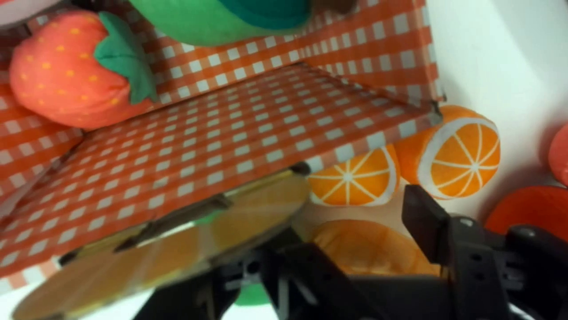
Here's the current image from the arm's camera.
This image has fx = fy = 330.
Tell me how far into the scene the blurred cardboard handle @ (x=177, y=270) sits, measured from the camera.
Looks like 0.073 metres.
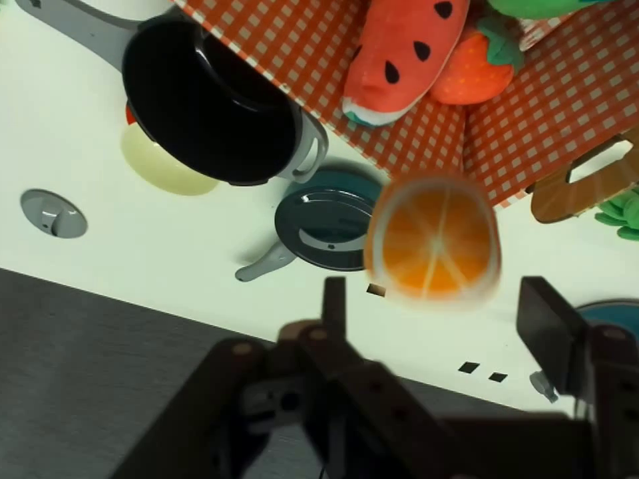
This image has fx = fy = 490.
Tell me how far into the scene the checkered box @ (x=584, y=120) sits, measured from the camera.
Looks like 0.261 metres.
